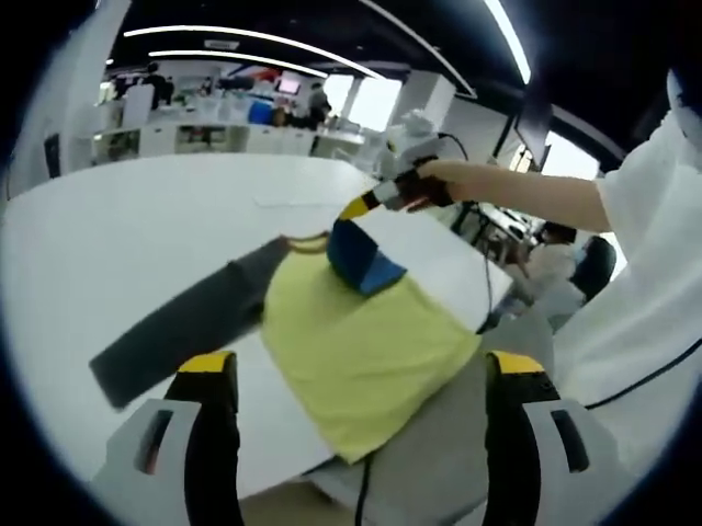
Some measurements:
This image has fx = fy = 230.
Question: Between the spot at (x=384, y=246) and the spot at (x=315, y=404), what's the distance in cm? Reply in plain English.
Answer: 46.4 centimetres or so.

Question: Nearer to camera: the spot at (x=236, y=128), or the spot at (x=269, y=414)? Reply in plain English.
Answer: That would be the spot at (x=269, y=414).

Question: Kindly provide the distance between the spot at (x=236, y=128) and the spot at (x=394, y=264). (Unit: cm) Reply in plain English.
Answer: Straight line: 284.0 centimetres.

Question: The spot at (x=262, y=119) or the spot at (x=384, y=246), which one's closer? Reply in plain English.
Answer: The closer one is the spot at (x=384, y=246).

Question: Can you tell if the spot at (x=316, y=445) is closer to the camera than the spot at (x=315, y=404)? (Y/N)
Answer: Y

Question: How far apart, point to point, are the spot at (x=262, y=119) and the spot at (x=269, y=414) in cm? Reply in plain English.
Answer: It's about 264.6 centimetres.

